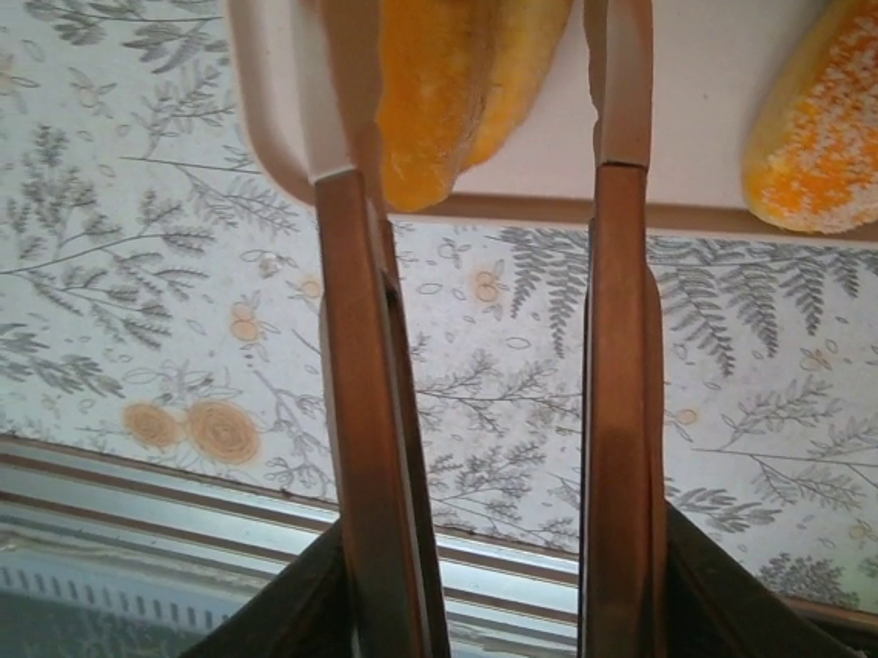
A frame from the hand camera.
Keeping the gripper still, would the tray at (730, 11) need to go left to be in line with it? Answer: yes
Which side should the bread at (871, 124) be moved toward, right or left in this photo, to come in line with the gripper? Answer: left
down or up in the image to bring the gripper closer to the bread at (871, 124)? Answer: up
